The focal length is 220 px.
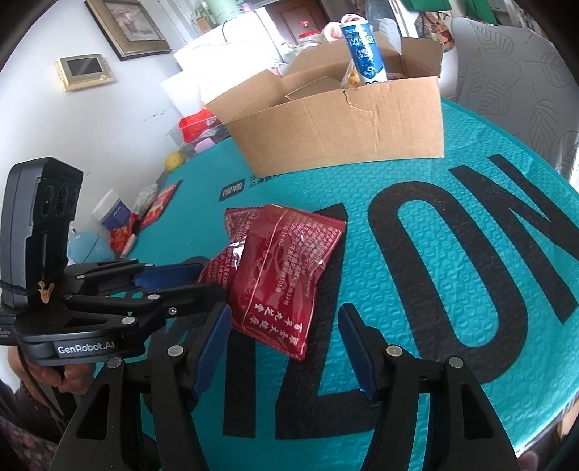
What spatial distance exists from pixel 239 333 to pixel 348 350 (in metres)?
0.088

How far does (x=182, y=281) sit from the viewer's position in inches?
6.61

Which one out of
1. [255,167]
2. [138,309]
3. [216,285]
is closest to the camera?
[138,309]

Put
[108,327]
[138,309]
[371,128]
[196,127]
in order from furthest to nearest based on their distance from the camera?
[196,127] > [371,128] > [138,309] > [108,327]

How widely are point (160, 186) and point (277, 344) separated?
543 millimetres

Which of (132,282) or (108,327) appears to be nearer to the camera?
(108,327)

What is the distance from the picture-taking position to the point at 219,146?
0.466 meters

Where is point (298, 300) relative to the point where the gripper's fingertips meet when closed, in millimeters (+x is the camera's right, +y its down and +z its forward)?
(7, -5, 0)

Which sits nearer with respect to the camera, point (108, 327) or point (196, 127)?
point (108, 327)

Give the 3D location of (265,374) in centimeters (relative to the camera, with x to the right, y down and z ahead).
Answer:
(-1.3, 8.0, 12.5)

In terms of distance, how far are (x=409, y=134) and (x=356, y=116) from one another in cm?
5.5

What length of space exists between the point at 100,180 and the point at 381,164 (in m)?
0.643

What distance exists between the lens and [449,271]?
114 mm

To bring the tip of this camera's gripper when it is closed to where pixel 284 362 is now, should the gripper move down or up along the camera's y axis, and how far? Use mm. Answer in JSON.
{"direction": "down", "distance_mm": 35}

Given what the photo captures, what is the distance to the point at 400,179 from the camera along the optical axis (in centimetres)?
18.1

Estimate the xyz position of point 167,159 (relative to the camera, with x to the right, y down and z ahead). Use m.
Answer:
(-0.317, -0.238, 0.511)

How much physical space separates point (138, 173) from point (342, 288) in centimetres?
72.6

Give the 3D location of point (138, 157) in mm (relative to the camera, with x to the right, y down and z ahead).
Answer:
(-490, -300, 583)

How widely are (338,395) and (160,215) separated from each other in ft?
1.322

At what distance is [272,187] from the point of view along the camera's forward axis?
256mm

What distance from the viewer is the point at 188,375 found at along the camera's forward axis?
0.064 meters

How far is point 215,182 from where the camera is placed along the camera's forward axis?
1.121 ft

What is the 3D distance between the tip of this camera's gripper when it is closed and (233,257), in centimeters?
4.8

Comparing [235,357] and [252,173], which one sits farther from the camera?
[252,173]

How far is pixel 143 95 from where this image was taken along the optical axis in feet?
2.006

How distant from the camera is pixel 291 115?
192mm

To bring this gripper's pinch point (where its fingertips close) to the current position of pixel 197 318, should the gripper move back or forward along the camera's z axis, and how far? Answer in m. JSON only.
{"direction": "forward", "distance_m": 0.049}
